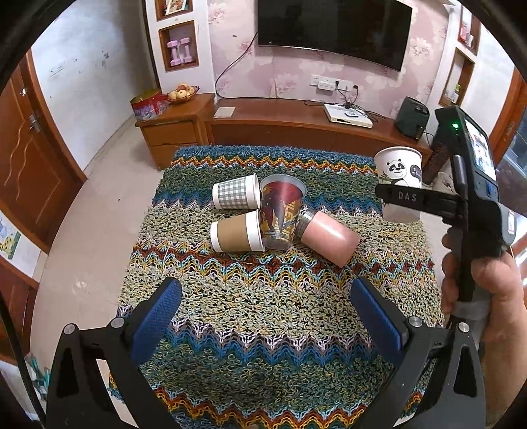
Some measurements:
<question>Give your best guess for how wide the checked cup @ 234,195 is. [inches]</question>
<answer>The checked cup @ 234,195: about 2.3 in.</answer>
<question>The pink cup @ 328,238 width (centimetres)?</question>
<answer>About 6.1 cm.</answer>
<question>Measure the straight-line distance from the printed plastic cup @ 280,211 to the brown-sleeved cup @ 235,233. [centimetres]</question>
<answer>Estimated: 7.9 cm.</answer>
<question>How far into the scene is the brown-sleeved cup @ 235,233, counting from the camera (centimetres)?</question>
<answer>It's 31.7 cm away.</answer>
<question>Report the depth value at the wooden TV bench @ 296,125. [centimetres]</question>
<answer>That's 119.3 cm.</answer>
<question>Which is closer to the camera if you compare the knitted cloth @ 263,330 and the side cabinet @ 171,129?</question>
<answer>The closer one is the knitted cloth.</answer>
